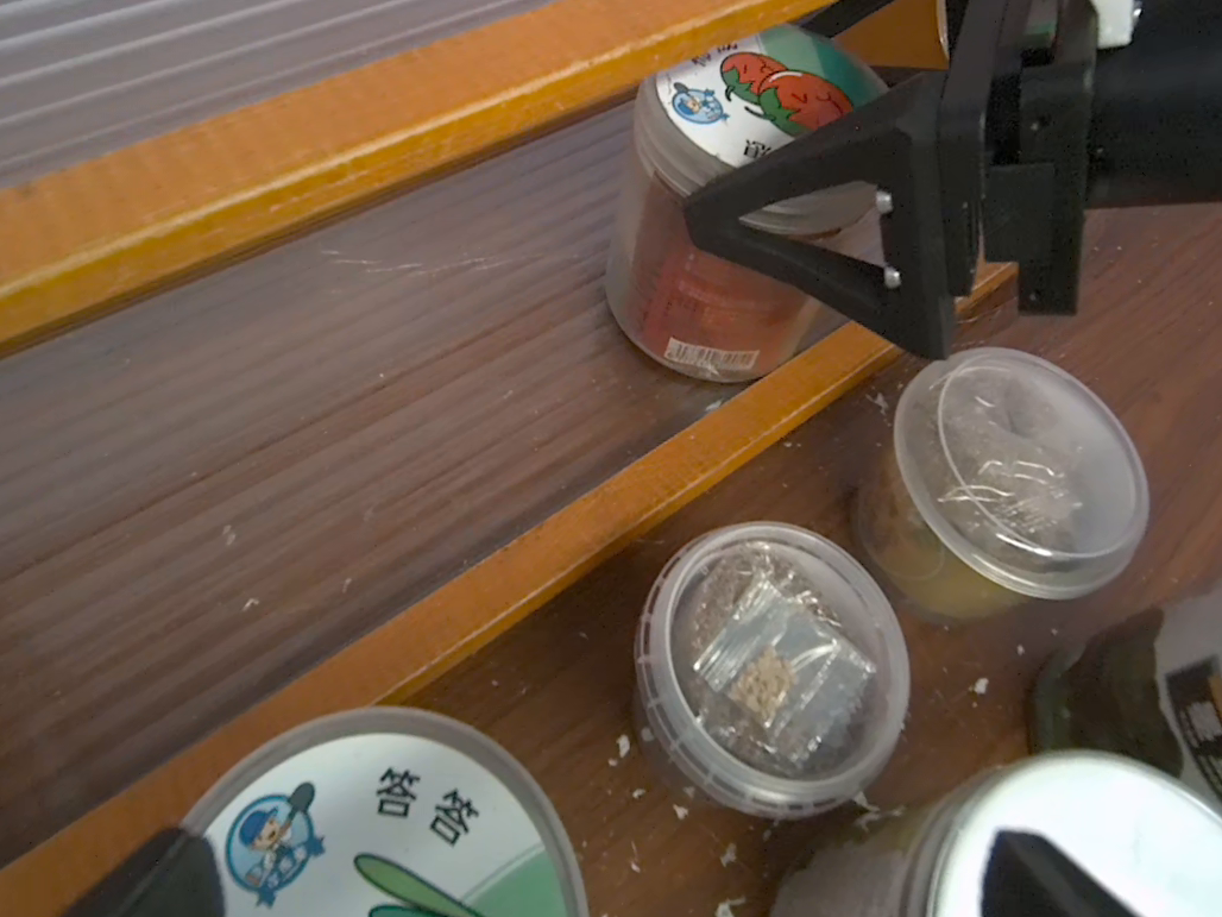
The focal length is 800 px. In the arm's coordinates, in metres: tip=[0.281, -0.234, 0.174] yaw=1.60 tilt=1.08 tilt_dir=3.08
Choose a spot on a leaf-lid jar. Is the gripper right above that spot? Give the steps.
Leaf-lid jar: pixel (424, 866)
Where the gripper would land: (529, 878)
Offset right in the picture ≈ -0.020 m
Offset up in the picture ≈ 0.002 m
Picture right, in the arm's axes = (cos(yaw), sin(yaw)) = (cos(1.60), sin(1.60)) = (-0.029, 1.000)
Picture up, in the arm's axes = (-sin(yaw), cos(yaw)) = (-1.000, -0.029)
Move = offset right * picture right + offset up * picture up = -0.020 * (-0.029, 1.000) + 0.002 * (-1.000, -0.029) = (-0.001, -0.020) m
Target = tip + move = (0.281, -0.234) + (-0.001, -0.020) = (0.280, -0.254) m
Length of the move = sqrt((-0.001)^2 + (-0.020)^2) = 0.02002 m
Lined up (within 0.02 m)? 0.02002 >= 0.02, so no
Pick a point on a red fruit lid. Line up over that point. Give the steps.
Red fruit lid: pixel (748, 99)
Where the gripper would land: (529, 878)
Offset right in the picture ≈ 0.058 m
Offset up in the picture ≈ 0.188 m
Picture right, in the arm's axes = (cos(yaw), sin(yaw)) = (cos(1.60), sin(1.60)) = (-0.029, 1.000)
Picture up, in the arm's axes = (-sin(yaw), cos(yaw)) = (-1.000, -0.029)
Move = offset right * picture right + offset up * picture up = 0.058 * (-0.029, 1.000) + 0.188 * (-1.000, -0.029) = (-0.190, 0.053) m
Target = tip + move = (0.281, -0.234) + (-0.190, 0.053) = (0.091, -0.181) m
Length of the move = sqrt((-0.190)^2 + 0.053^2) = 0.197 m
Lined up to begin with (within 0.02 m)? 0.197 >= 0.02, so no
